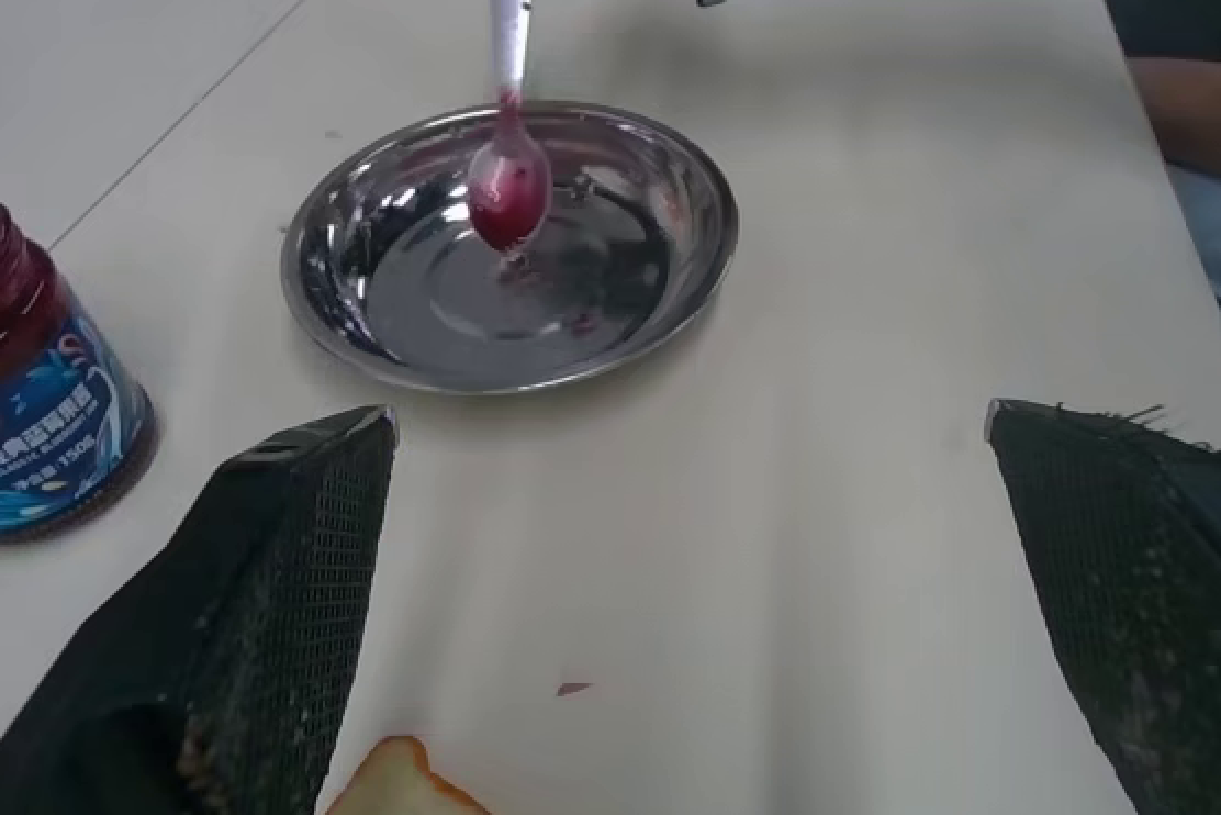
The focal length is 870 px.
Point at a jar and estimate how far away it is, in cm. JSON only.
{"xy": [36, 420], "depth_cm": 19.9}
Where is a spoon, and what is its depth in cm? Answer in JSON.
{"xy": [508, 172], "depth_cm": 27.8}
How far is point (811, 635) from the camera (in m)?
0.19
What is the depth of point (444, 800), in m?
0.16
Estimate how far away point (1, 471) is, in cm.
20.0
